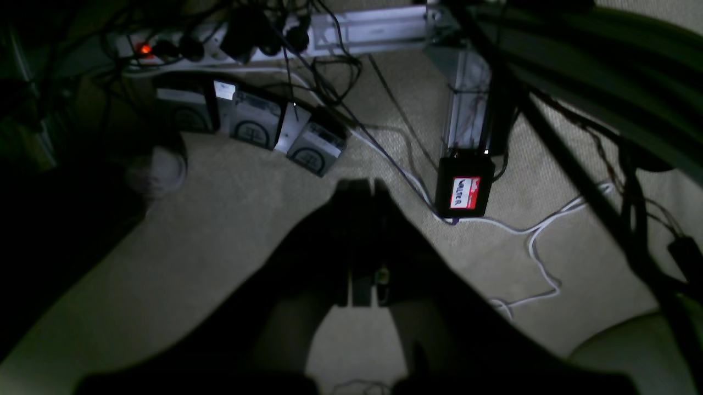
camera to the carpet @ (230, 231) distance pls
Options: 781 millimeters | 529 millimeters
781 millimeters
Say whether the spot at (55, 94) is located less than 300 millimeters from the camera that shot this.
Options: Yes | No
No
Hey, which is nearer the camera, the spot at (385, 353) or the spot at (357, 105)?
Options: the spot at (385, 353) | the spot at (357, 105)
the spot at (357, 105)
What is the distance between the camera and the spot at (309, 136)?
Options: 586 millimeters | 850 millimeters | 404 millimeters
586 millimeters
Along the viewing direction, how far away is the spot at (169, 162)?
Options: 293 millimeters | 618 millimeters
618 millimeters
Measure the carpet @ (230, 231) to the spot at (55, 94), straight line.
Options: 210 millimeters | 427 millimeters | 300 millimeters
427 millimeters
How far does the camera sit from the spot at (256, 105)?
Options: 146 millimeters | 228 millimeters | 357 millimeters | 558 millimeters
558 millimeters
